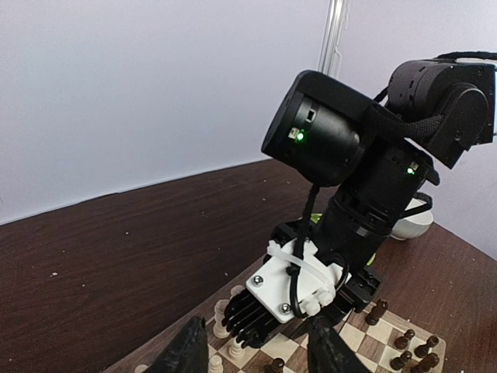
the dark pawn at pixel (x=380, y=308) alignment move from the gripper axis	Right 140 mm; down 137 mm.
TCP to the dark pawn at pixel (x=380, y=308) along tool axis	117 mm.
